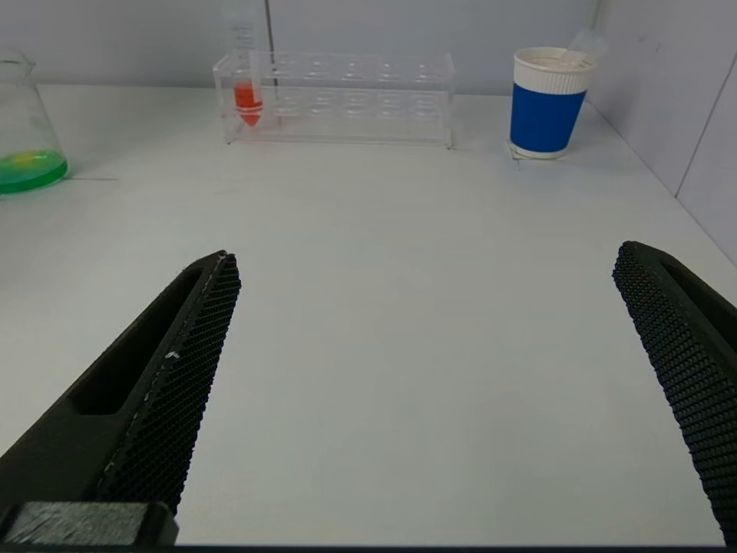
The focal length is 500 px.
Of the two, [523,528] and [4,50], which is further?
[4,50]

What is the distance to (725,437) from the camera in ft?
0.26

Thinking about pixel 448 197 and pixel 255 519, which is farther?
pixel 448 197

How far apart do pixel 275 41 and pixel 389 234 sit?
394 mm

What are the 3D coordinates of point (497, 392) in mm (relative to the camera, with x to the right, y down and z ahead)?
(70, 63, 269)

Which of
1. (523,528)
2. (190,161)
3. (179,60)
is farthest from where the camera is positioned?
(179,60)

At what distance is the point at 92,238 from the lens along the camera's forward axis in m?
0.39

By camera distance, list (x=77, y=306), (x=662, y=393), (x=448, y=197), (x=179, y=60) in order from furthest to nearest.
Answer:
(x=179, y=60), (x=448, y=197), (x=77, y=306), (x=662, y=393)

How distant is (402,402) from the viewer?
0.26 m

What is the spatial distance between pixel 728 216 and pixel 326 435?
0.34 meters

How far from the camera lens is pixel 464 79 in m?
0.66

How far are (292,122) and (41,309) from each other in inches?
12.36

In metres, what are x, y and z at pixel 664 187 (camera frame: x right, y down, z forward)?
(0.278, -0.084, 0.458)

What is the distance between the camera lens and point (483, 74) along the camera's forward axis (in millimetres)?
658

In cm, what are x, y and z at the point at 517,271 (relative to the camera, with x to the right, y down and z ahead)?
(10.7, -0.4, 35.4)

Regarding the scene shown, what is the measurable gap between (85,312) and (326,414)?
0.578 ft

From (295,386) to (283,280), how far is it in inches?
3.74

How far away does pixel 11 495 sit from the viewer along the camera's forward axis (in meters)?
0.07

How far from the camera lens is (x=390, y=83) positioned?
2.158ft

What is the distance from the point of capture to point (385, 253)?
372 mm

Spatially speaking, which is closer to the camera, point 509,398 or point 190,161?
point 509,398

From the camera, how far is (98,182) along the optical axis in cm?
46.0

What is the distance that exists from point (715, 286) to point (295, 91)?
0.48 metres
